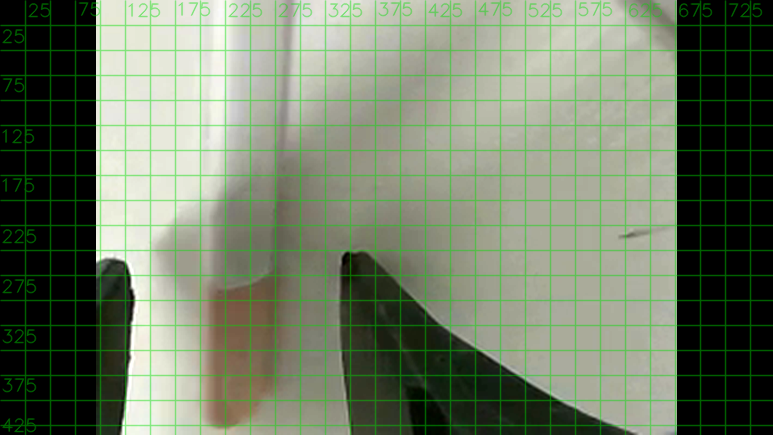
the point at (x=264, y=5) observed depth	14.0cm.
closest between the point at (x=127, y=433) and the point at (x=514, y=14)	The point at (x=514, y=14).
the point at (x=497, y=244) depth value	14.7cm.
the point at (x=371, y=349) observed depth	10.1cm.
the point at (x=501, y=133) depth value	13.9cm.
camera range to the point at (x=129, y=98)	15.3cm.
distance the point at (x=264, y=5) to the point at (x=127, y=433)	10.2cm.
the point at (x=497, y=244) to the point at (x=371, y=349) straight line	5.1cm.
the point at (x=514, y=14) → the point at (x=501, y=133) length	1.9cm.
